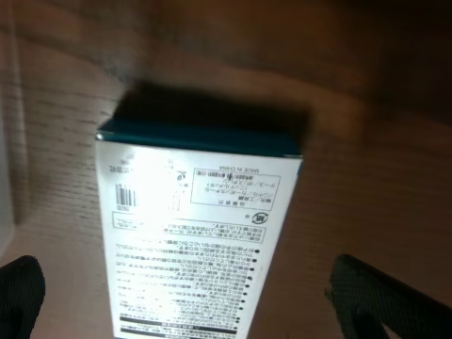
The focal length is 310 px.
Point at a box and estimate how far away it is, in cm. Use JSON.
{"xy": [197, 182], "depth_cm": 11.6}
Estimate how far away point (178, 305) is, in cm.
15.7
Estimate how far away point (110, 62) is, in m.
0.12
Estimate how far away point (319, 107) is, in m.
0.12
